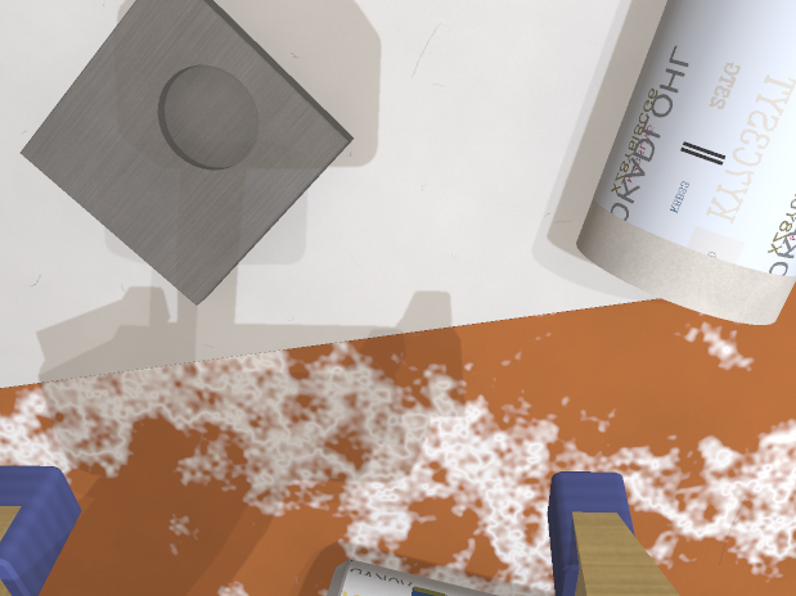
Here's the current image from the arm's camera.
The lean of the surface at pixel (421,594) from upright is 7 degrees.
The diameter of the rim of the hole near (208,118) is 33 millimeters.
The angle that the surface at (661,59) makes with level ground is 72 degrees.
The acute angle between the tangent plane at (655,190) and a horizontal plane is 43 degrees.
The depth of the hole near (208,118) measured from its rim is 5 millimeters.
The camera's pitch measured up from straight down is 20 degrees.
